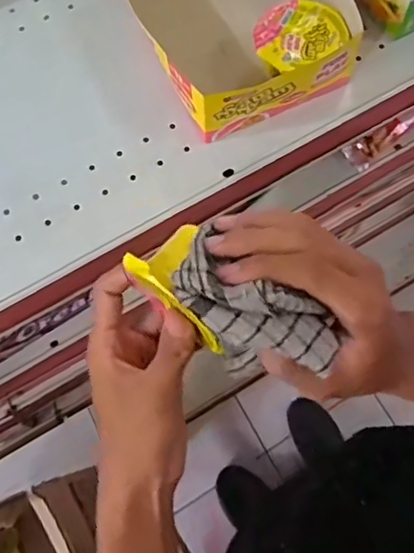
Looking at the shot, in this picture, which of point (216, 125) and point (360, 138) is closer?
point (216, 125)

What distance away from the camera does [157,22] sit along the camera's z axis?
18.96 inches

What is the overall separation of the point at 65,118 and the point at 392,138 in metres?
0.39

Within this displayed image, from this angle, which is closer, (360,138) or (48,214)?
(48,214)

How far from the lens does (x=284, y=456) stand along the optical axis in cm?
140.6

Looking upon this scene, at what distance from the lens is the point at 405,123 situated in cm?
63.9

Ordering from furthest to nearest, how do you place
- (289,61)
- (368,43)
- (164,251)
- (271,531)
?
(271,531), (368,43), (289,61), (164,251)

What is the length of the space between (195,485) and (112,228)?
1.13m

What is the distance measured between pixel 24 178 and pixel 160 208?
11.4cm

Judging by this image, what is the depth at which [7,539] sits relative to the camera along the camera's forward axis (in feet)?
3.06

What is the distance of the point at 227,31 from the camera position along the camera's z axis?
0.48 meters

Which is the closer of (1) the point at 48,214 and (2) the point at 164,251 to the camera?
(2) the point at 164,251

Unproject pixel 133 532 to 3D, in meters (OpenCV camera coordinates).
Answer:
(-0.043, 0.146, 0.367)

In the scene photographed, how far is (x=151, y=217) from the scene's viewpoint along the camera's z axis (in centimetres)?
45.3

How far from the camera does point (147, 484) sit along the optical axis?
1.211ft

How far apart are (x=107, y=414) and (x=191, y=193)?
0.18m

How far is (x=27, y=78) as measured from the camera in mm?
472

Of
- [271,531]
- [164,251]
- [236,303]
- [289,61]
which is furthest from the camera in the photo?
[271,531]

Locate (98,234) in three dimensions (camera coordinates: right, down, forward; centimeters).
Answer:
(-8.6, -3.5, 44.9)

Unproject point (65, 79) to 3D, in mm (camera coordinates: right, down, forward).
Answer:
(-126, -173, 473)

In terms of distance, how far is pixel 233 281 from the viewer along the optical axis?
294mm

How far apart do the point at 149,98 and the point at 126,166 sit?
0.07 meters

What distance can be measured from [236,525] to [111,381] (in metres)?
1.13
